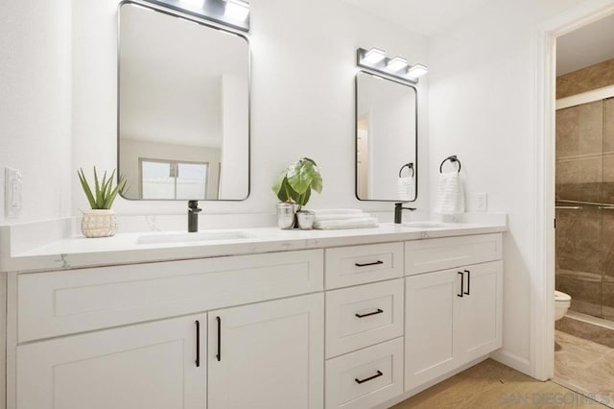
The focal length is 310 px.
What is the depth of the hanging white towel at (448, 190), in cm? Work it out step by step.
Opposite edges: (449, 172), (449, 214)
Physical span ≈ 30.2 cm
Apparent span = 214 - 172 = 42 px
Depth = focal length * physical span / apparent span = 310 * 30.2 / 42 = 222.9 cm
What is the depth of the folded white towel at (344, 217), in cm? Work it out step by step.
Opposite edges: (315, 217), (371, 215)
Physical span ≈ 30.8 cm
Apparent span = sqrt((371 - 315)^2 + (217 - 215)^2) = 56 px
Depth = focal length * physical span / apparent span = 310 * 30.8 / 56 = 170.5 cm
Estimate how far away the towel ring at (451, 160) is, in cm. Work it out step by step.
Opposite edges: (439, 165), (461, 165)
Physical span ≈ 16.4 cm
Apparent span = 461 - 439 = 22 px
Depth = focal length * physical span / apparent span = 310 * 16.4 / 22 = 231.1 cm
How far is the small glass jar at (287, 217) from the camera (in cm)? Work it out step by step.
Opposite edges: (286, 202), (286, 229)
Physical span ≈ 14.5 cm
Apparent span = 229 - 202 = 27 px
Depth = focal length * physical span / apparent span = 310 * 14.5 / 27 = 166.5 cm
